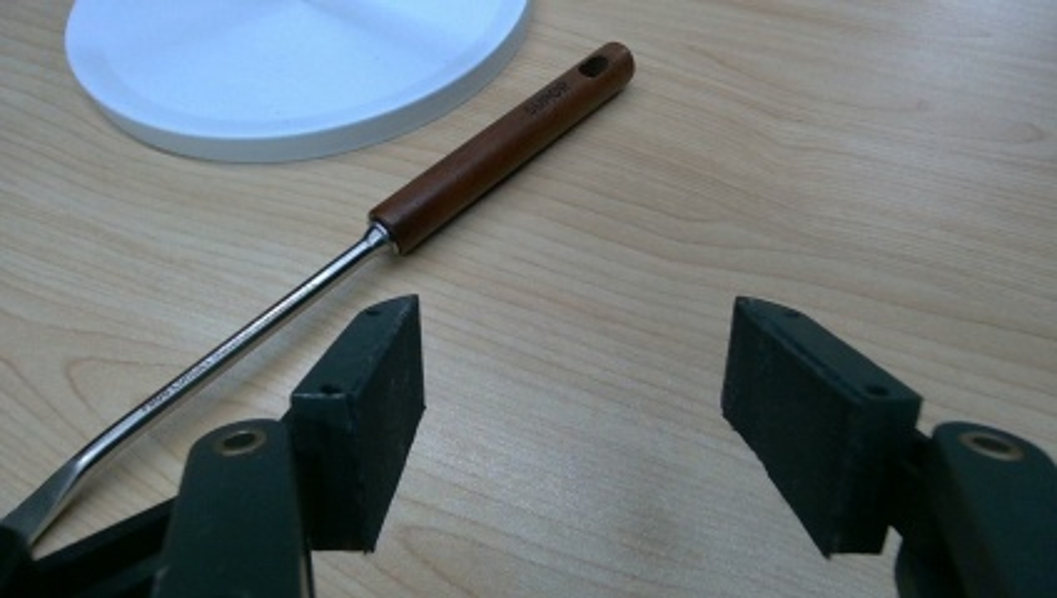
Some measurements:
Q1. Width across the handle located at column 442, row 193, please.
A1. approx. 0.6 inches

